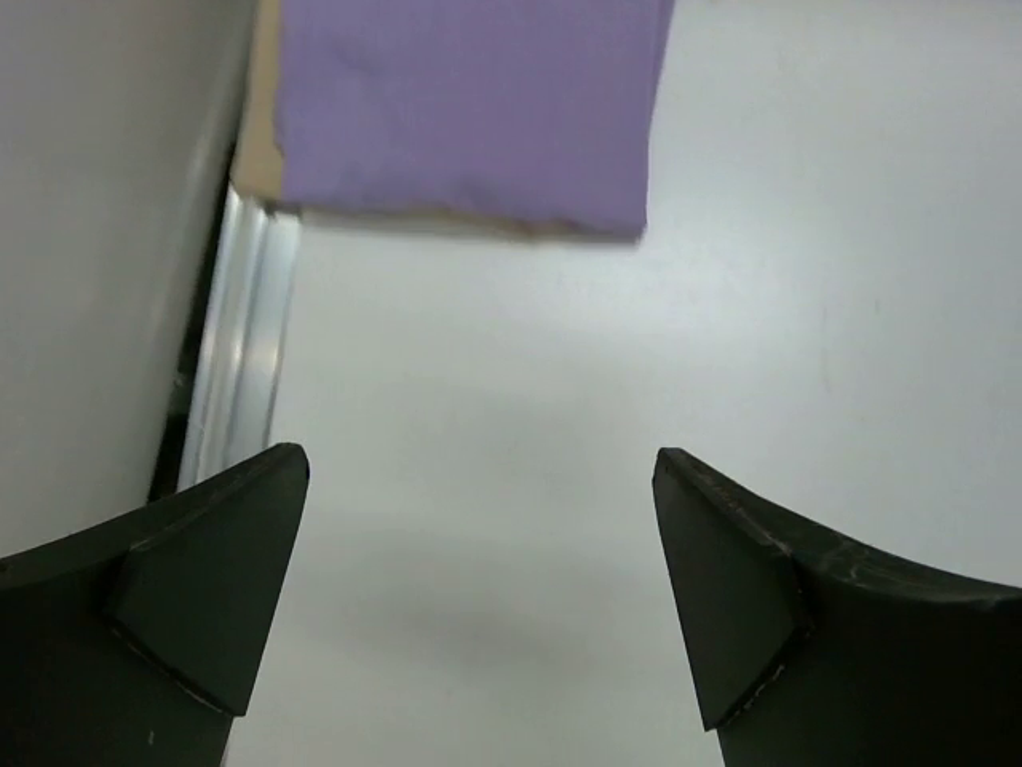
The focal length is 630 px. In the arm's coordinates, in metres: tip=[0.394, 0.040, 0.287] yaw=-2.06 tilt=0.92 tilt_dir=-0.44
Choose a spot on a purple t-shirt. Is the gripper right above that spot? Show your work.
Purple t-shirt: pixel (487, 107)
Where the gripper would land: (523, 426)
Gap right in the image: about -0.018 m
Gap up in the image: about 0.191 m
Image right, in the arm's axes = (cos(yaw), sin(yaw)) = (cos(-2.06), sin(-2.06)) = (-0.470, -0.883)
Image up, in the arm's axes = (-sin(yaw), cos(yaw)) = (0.883, -0.470)
Move = gap right * image right + gap up * image up = -0.018 * (-0.470, -0.883) + 0.191 * (0.883, -0.470) = (0.177, -0.074) m
Goal = tip + move = (0.394, 0.040) + (0.177, -0.074) = (0.571, -0.034) m
Length of the move = sqrt(0.177^2 + (-0.074)^2) = 0.192 m
Lined up (within 0.02 m)? 0.192 >= 0.02, so no
